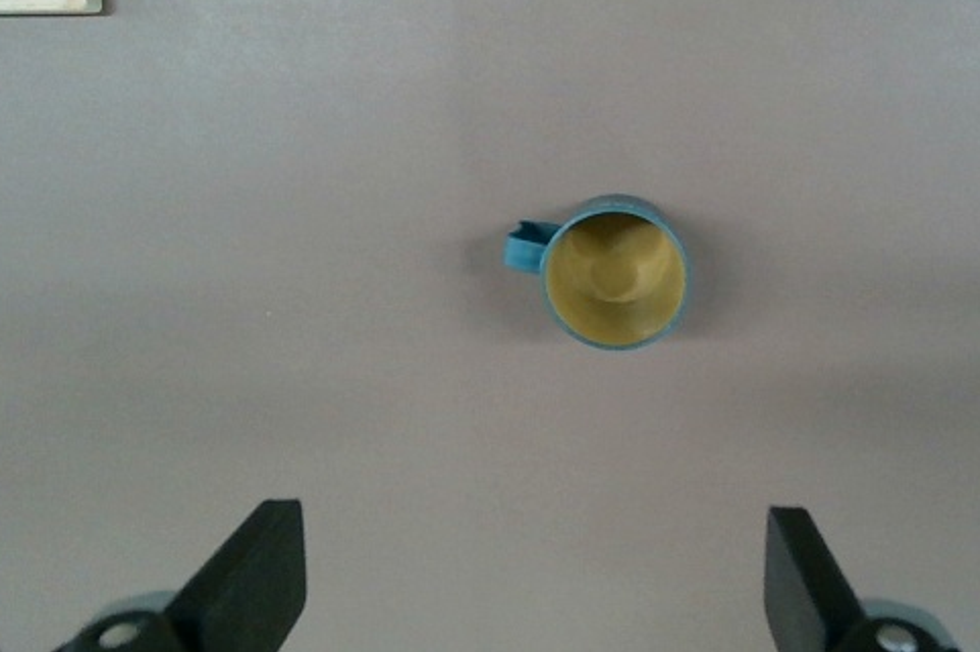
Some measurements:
(1) gripper pushed 9 inches where it points... still short of the cup?
Solution: Yes.
(2) Determine whether the gripper is lined up with the cup to a tolerance of 1.7 inches.
Solution: Yes.
